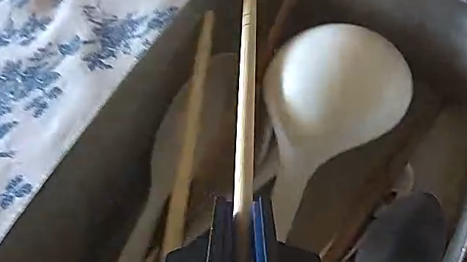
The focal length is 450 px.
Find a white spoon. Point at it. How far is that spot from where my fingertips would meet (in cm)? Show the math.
Where the fingertips would meet: pixel (245, 226), depth: about 12.9 cm
White spoon: pixel (340, 81), depth: about 15.2 cm
Ahead = object depth - fingertip depth = 15.2 - 12.9 = 2.3 cm
Right of the fingertips: about 3.2 cm
Down from the fingertips: about -4.3 cm
Total distance = sqrt(ahead^2 + right^2 + down^2) = sqrt(2.3^2 + 3.2^2 + (-4.3)^2) = 5.8 cm
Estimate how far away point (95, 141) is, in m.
0.150
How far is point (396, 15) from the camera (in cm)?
16.8
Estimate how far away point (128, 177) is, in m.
0.168
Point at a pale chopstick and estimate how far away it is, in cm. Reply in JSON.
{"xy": [246, 98], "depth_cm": 15.0}
